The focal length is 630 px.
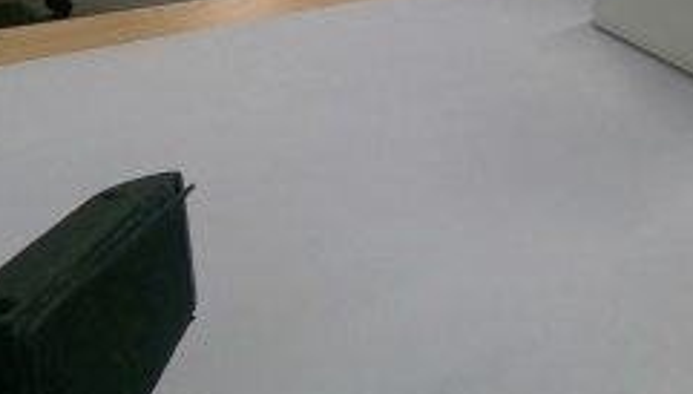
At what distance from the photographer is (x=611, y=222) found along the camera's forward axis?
10.95 inches

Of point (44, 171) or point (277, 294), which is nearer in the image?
point (277, 294)

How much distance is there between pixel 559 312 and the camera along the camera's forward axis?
0.778 ft

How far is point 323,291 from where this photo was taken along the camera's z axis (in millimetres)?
243

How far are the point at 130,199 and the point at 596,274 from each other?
21.5cm

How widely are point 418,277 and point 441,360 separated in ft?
0.130

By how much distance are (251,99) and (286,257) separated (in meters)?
0.124

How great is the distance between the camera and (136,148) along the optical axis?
0.312m

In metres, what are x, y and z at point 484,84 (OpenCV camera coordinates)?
(0.085, -0.069, 0.373)

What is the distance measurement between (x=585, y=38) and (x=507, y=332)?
28.2 cm

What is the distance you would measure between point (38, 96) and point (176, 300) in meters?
0.298

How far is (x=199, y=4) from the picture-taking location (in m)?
0.497

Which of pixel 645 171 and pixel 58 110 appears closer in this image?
pixel 645 171

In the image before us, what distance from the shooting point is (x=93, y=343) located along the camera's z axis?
7.2 cm

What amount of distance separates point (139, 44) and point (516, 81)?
23.5 centimetres

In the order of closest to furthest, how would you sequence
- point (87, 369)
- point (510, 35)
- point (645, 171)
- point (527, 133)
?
point (87, 369)
point (645, 171)
point (527, 133)
point (510, 35)

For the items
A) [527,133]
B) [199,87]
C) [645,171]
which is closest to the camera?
[645,171]

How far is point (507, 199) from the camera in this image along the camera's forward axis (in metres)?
0.288

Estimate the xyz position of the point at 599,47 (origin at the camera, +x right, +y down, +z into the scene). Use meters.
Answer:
(0.179, -0.105, 0.420)

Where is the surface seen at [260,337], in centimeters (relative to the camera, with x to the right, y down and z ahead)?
(-3.0, 4.9, 22.7)

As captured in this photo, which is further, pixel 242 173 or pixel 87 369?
pixel 242 173

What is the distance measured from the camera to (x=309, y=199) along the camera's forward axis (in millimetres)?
285

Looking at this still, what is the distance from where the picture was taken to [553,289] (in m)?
0.247
